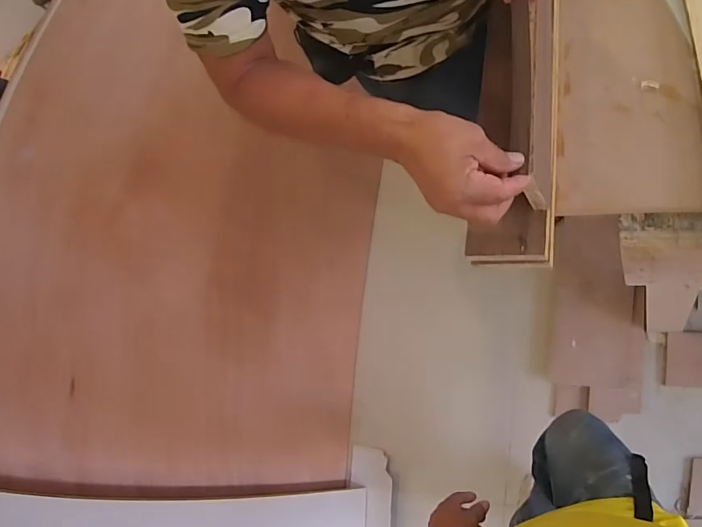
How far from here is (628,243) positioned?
532 mm

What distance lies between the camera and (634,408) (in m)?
1.134

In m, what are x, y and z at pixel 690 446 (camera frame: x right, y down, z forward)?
(0.863, 0.494, 1.038)

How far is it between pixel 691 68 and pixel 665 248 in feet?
0.850

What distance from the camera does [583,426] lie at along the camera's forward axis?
28.01 inches

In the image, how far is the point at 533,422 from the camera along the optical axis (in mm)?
1265

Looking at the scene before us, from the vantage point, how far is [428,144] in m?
0.426

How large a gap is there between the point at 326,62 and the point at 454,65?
0.220 meters

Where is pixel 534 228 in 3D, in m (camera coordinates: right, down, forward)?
(0.203, -0.040, 0.535)

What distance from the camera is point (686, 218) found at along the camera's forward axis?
49.6 cm

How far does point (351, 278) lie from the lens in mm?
1703

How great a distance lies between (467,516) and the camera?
64.6 cm

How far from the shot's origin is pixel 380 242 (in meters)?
1.789

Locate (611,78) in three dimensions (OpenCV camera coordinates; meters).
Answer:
(0.335, -0.258, 0.582)
